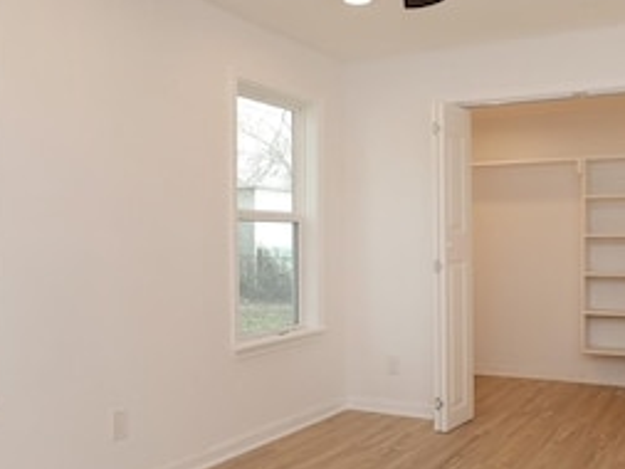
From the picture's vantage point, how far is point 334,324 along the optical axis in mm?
4924

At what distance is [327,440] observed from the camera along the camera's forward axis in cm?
423

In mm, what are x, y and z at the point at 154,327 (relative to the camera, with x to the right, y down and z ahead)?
(-760, 452, 3480)

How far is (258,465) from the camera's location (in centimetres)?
378

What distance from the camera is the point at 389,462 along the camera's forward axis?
379 centimetres

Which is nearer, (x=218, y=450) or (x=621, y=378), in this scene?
(x=218, y=450)

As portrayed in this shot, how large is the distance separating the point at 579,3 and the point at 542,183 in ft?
8.00

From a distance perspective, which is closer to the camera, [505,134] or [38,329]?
[38,329]

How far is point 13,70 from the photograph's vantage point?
9.47ft

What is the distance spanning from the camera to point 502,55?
4.53 meters

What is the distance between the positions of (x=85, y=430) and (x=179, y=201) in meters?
1.20

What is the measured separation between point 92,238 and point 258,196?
140 centimetres

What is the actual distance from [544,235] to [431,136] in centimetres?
179

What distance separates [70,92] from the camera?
3.10m

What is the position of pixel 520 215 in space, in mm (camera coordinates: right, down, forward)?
(1842, -164, 6056)

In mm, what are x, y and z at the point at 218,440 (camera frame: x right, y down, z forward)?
(-498, 1121, 3850)

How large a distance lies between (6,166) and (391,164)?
2763 mm

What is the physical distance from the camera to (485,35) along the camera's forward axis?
4378mm

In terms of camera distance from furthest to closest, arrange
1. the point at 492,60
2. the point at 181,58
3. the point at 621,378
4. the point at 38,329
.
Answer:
the point at 621,378 → the point at 492,60 → the point at 181,58 → the point at 38,329

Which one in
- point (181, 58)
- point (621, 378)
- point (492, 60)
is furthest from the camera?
point (621, 378)

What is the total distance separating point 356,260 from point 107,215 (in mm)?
2226

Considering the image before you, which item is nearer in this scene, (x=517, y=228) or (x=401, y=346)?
(x=401, y=346)

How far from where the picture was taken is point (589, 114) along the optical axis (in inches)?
224
